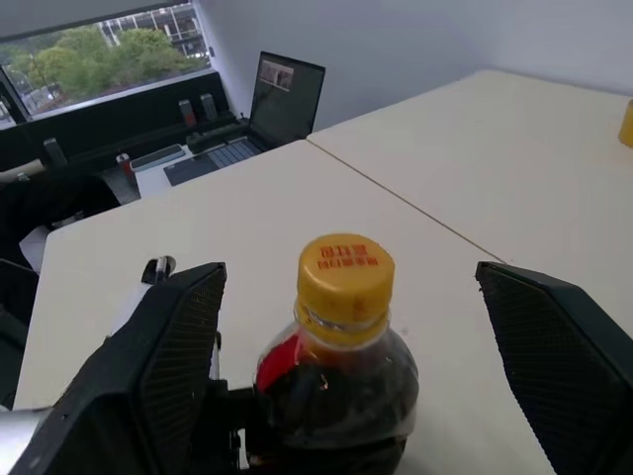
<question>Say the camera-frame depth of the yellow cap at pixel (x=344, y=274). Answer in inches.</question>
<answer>3.7</answer>
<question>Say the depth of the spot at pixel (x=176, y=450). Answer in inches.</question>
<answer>2.8</answer>
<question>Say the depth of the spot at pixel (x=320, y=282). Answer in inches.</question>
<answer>3.7</answer>
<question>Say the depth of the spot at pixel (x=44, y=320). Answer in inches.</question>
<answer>14.5</answer>
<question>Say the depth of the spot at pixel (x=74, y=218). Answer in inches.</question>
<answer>45.8</answer>
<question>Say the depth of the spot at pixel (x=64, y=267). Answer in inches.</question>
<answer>17.1</answer>
